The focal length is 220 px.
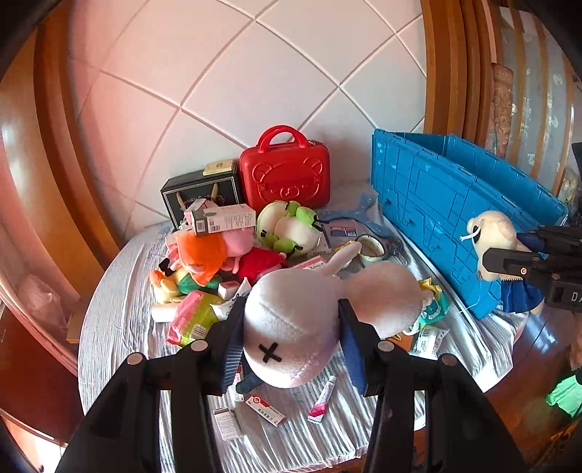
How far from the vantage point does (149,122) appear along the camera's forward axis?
60.0cm

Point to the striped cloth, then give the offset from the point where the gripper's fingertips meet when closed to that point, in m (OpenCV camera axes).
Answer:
(120, 313), offset (-0.500, 0.161, 0.365)

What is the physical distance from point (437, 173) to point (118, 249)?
44.62 inches

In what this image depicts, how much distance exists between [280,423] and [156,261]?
2.034 ft

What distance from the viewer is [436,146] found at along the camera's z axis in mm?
665

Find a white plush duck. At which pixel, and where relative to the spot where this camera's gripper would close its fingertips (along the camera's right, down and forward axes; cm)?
(291,324), offset (0.1, -0.2, -4.1)

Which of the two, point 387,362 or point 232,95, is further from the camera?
point 232,95

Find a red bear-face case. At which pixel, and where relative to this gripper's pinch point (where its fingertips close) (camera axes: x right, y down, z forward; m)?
(286, 175), offset (-0.014, -0.265, 0.564)

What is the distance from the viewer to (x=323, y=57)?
609mm

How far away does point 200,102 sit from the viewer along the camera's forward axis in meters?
0.623

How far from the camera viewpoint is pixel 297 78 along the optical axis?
649 millimetres

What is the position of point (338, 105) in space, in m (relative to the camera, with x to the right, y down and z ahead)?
(0.192, -0.565, 0.750)

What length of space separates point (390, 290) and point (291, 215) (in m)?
0.491

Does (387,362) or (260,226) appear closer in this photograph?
(387,362)

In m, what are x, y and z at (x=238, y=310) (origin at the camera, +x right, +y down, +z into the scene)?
(-0.025, 0.030, 0.102)

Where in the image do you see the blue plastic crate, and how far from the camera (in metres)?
[455,204], 0.371 metres

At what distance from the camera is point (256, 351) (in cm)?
9.0

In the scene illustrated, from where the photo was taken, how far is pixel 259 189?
0.709m

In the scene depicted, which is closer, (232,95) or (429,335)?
(429,335)

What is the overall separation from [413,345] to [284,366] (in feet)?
1.394

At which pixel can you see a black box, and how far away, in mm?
[196, 193], 699 mm

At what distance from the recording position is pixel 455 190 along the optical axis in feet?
1.180
